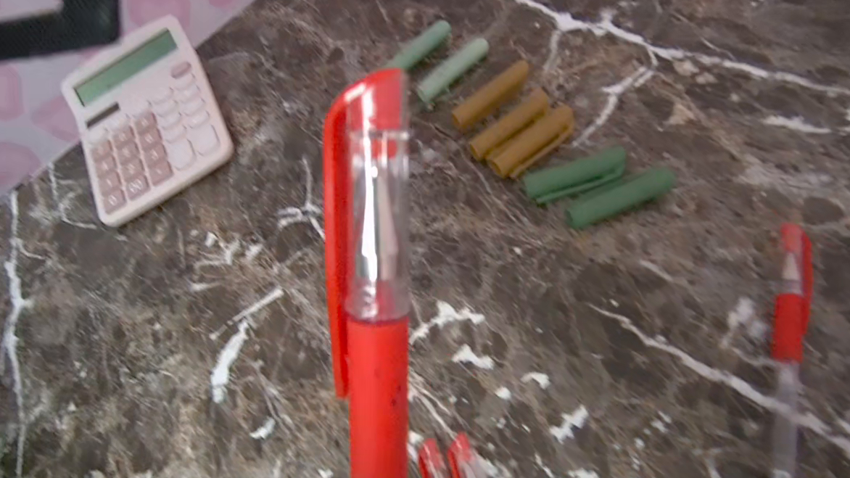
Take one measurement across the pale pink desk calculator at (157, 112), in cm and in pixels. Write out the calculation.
Actual size ≈ 12.0 cm
Edges: (83, 152), (210, 85)
Size in the image = √((210 − 83)² + (152 − 85)²) = 144 px
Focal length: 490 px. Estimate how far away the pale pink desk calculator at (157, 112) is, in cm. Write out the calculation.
Depth = focal length × actual size / size in the image = 490 × 12.0 / 144 = 40.8 cm
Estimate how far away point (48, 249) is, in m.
0.41
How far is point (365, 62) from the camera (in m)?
0.39
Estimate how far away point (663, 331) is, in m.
0.25
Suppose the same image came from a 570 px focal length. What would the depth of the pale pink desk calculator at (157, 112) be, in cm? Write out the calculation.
Depth = focal length × actual size / size in the image = 570 × 12.0 / 144 = 47.5 cm
